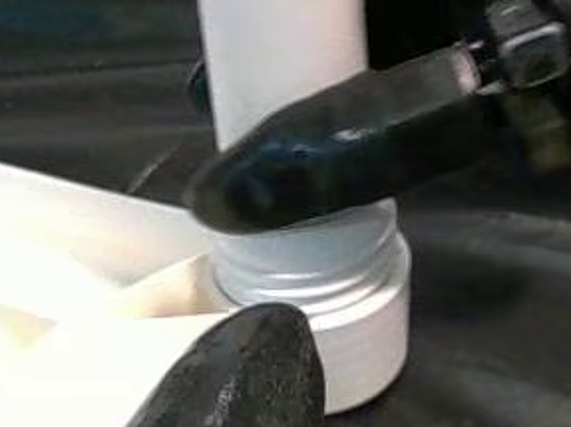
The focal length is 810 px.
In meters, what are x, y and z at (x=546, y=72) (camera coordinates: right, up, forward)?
(0.055, 0.030, 0.164)

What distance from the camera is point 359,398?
22.2 centimetres

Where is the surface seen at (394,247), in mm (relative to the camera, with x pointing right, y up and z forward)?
(29, -9, 213)

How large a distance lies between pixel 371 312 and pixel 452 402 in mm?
42

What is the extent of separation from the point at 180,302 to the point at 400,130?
0.086m

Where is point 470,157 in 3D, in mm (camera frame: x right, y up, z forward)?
(40, 12, 170)

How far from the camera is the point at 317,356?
105 mm

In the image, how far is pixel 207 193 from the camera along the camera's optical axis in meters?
0.185

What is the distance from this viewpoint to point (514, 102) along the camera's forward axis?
165mm

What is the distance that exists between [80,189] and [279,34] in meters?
0.139

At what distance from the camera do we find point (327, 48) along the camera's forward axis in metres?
0.179

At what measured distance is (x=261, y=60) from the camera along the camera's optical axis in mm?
179

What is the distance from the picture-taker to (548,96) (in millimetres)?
167

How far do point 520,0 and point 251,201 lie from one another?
0.073 m

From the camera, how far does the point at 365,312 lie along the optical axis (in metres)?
0.207

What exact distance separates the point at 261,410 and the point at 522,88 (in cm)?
11.0

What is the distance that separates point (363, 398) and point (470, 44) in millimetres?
103

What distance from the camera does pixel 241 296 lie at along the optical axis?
0.692 ft
